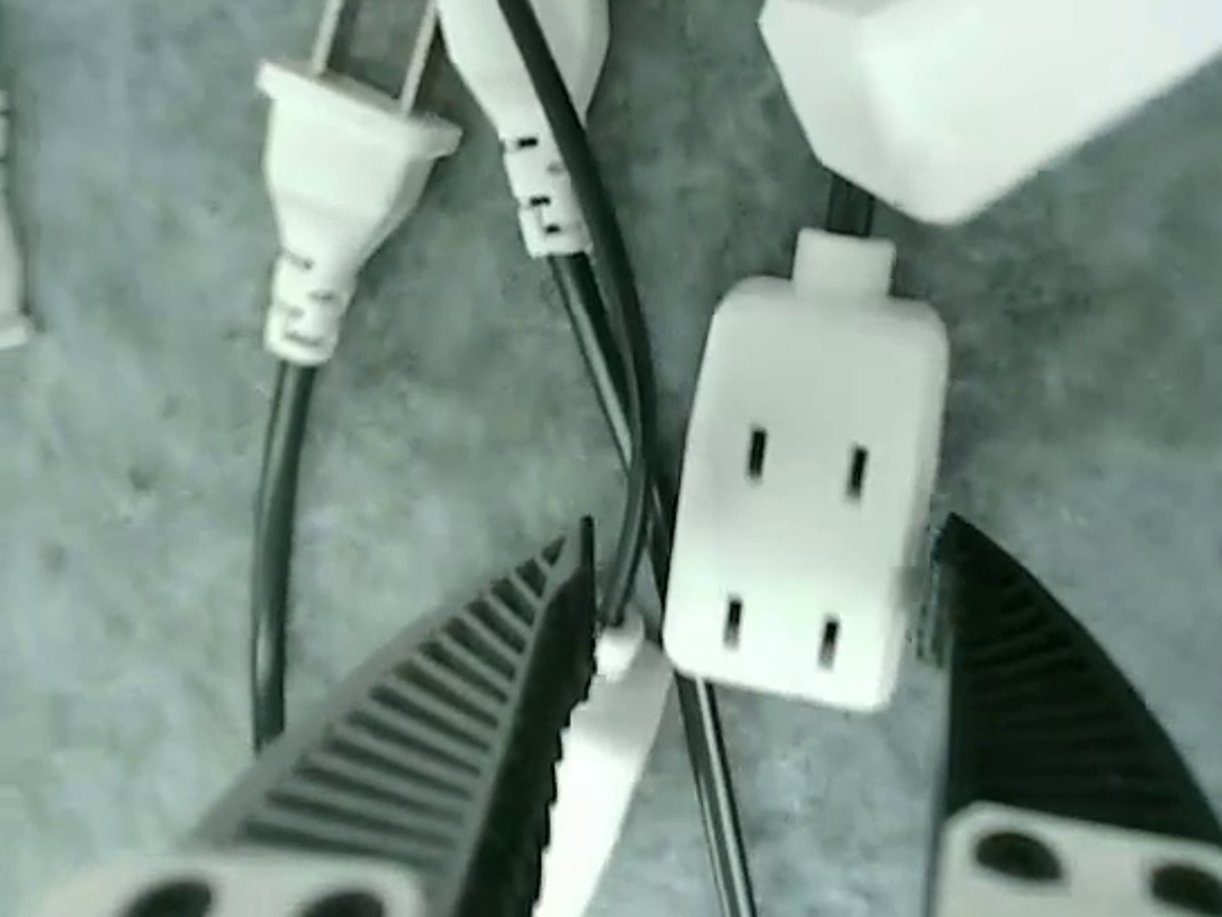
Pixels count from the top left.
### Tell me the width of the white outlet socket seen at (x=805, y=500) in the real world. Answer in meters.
Maybe 0.030 meters.

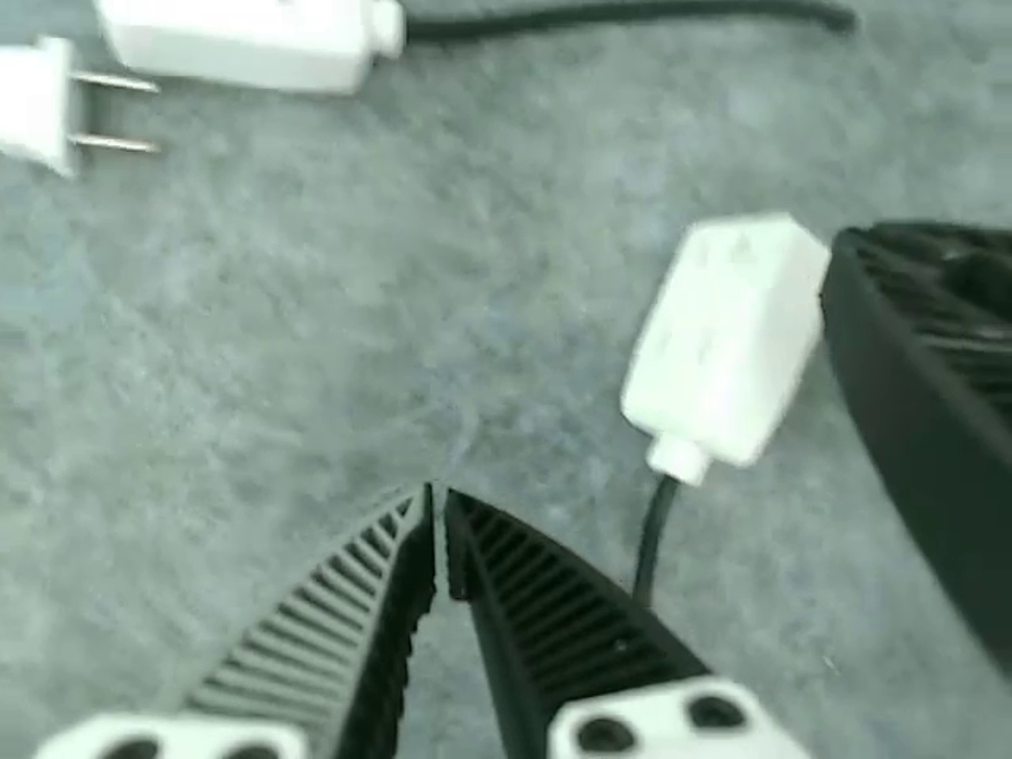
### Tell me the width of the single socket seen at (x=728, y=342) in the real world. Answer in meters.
Maybe 0.037 meters.

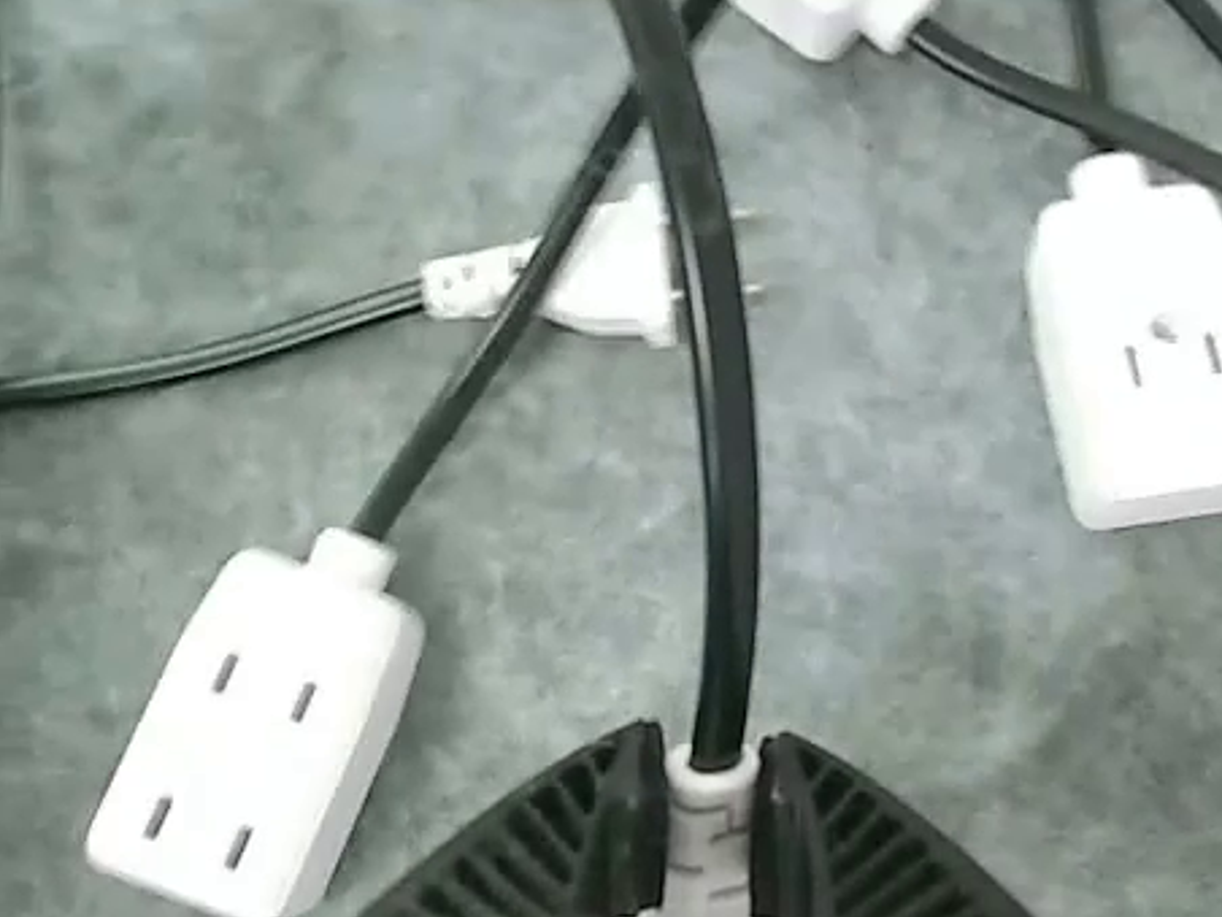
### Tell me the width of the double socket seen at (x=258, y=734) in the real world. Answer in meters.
Maybe 0.032 meters.

